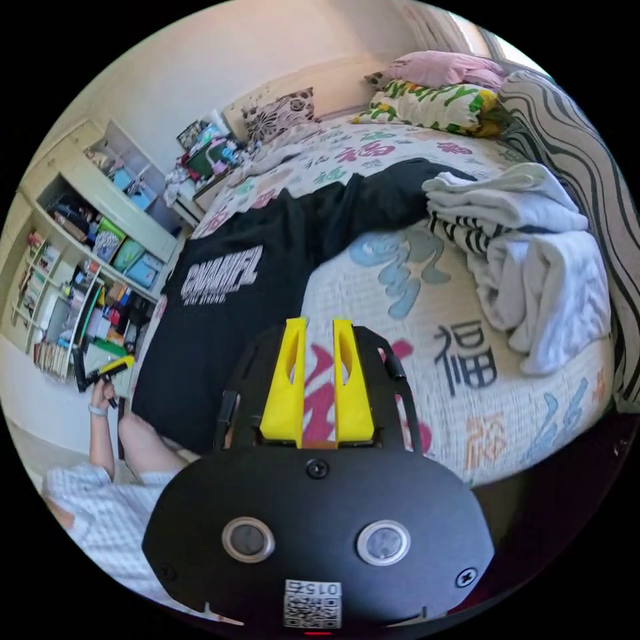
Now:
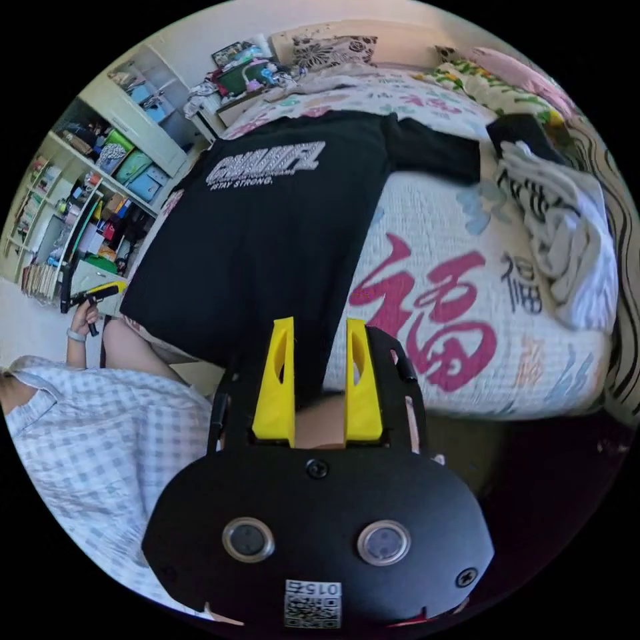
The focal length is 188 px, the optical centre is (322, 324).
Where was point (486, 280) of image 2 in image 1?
[415, 370]
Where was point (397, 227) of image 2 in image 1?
[320, 335]
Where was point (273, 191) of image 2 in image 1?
[226, 309]
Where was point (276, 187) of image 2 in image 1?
[228, 305]
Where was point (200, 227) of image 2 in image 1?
[180, 343]
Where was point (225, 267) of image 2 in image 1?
[201, 384]
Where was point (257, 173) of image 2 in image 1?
[214, 288]
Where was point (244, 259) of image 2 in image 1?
[212, 378]
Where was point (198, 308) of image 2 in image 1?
[188, 417]
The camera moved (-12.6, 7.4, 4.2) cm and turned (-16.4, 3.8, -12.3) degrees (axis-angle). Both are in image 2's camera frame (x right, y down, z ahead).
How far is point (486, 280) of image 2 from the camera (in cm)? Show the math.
In image 1: (415, 370)
Lens distortion: too large to triangulate
Depth by eye ≈ 19.3 cm
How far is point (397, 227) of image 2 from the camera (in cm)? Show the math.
In image 1: (320, 335)
Lens distortion: too large to triangulate
Depth by eye ≈ 23.9 cm
